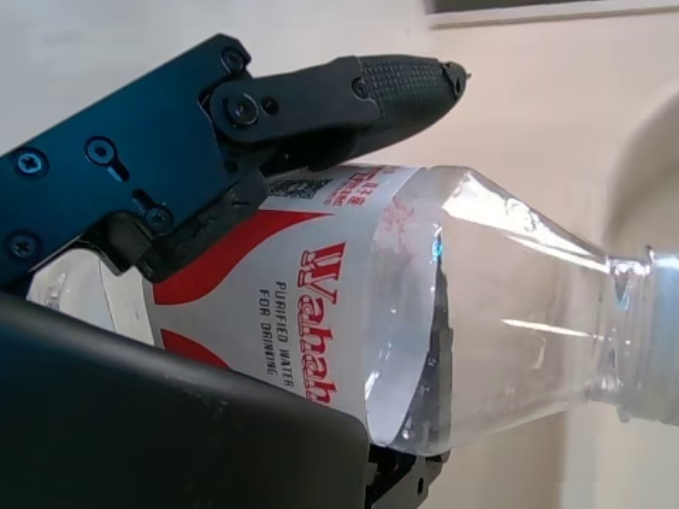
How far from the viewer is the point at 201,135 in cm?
8.4

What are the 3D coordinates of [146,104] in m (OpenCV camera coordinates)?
(-0.028, -0.022, 0.081)

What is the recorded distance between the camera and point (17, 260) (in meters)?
0.070

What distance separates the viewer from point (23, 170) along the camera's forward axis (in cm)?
7.2

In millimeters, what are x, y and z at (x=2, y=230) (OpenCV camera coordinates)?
(-42, -3, 69)

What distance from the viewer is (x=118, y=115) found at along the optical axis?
0.079 meters

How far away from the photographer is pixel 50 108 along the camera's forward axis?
10.29 inches

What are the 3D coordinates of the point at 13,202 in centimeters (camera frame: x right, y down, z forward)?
(-4.2, -0.7, 7.0)

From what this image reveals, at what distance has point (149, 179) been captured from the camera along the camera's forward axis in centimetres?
7.9

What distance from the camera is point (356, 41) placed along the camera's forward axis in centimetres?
59.3

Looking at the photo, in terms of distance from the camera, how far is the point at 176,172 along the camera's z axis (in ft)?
0.267

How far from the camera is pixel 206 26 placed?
0.359 meters
